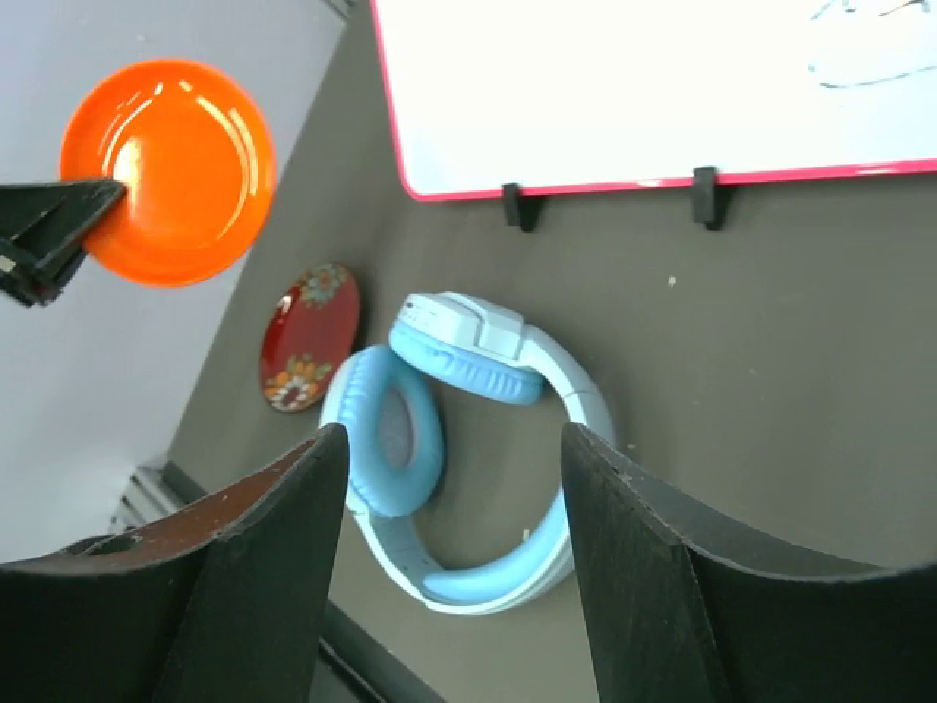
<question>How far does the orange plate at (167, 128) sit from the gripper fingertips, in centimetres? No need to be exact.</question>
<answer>35 centimetres</answer>
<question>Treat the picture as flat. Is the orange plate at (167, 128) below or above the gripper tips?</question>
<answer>above</answer>
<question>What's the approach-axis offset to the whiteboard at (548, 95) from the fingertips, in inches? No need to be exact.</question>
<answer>12 inches</answer>
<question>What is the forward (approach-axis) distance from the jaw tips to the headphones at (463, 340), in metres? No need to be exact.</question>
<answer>0.14 metres</answer>
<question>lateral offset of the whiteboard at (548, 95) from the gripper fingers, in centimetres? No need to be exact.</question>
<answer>6 centimetres right</answer>
